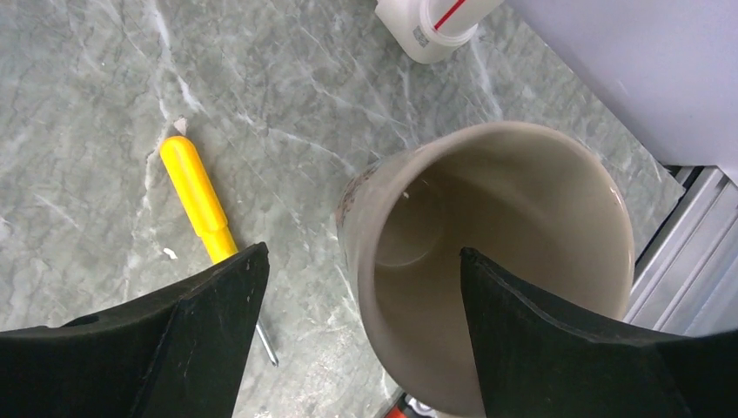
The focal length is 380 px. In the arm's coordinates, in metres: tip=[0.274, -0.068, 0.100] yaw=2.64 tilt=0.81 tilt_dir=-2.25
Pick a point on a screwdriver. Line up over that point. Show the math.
Screwdriver: pixel (193, 186)
Where the gripper would land: (345, 231)
Offset right in the image ≈ -0.083 m
Offset up in the image ≈ 0.026 m
Image right, in the arm's axes = (cos(yaw), sin(yaw)) = (cos(2.64), sin(2.64)) = (-0.877, 0.481)
Image up, in the arm's axes = (-sin(yaw), cos(yaw)) = (-0.481, -0.877)
Move = offset right × image right + offset up × image up = -0.083 × (-0.877, 0.481) + 0.026 × (-0.481, -0.877) = (0.060, -0.063) m
Target = tip + move = (0.274, -0.068) + (0.060, -0.063) = (0.334, -0.131) m
Distance to move = √(0.060² + (-0.063)²) = 0.087 m
Lined up before the move (within 0.02 m)? 0.087 ≥ 0.02, so no
